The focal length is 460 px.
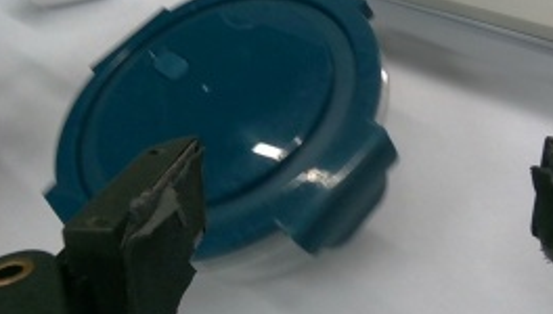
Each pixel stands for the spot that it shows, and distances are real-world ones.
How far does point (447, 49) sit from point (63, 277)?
9.45 inches

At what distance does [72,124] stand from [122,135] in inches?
1.19

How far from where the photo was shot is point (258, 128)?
6.83 inches

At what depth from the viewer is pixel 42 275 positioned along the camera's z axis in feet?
0.22

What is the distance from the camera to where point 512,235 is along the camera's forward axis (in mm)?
189

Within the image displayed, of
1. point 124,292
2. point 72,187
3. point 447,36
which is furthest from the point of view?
point 447,36

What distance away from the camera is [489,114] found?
223 mm

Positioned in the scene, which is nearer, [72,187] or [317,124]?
[317,124]

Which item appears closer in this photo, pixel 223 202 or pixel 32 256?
pixel 32 256

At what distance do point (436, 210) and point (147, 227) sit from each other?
16.4 cm

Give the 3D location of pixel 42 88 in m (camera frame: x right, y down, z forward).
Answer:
(-0.175, -0.052, 0.364)

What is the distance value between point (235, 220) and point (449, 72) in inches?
6.25

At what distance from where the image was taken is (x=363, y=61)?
0.569 feet

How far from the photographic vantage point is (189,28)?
223mm

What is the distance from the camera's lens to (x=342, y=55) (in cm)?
18.0

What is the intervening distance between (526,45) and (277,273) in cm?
18.2

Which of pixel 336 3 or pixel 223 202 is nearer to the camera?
pixel 223 202

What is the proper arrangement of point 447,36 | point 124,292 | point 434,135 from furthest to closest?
1. point 447,36
2. point 434,135
3. point 124,292

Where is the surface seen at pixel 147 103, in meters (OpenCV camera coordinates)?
(-0.055, -0.023, 0.205)

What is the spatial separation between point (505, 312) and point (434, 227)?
0.05 meters

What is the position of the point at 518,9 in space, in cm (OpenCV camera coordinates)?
(13.2, -8.1, 23.1)

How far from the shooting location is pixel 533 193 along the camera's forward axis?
195mm

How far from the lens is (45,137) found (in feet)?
1.09
